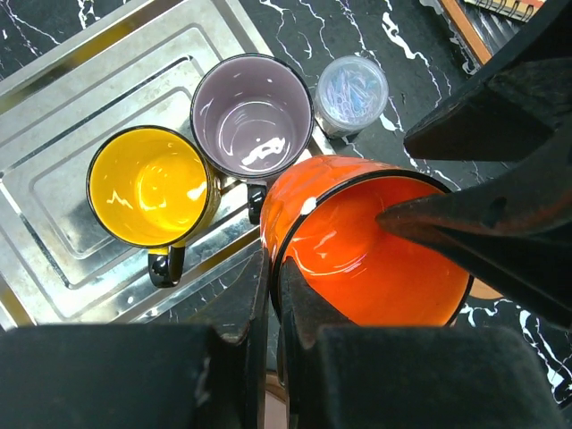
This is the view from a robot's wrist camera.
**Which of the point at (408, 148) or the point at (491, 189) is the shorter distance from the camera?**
the point at (491, 189)

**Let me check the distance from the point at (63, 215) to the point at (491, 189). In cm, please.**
35.5cm

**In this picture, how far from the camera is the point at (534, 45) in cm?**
10.3cm

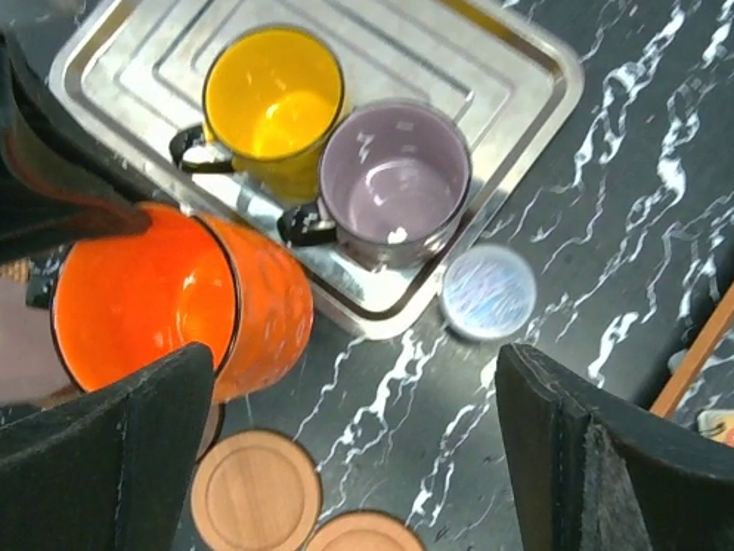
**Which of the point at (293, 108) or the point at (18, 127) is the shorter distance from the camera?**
the point at (18, 127)

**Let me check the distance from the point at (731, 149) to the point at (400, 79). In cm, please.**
24.4cm

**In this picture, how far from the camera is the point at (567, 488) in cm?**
9.5cm

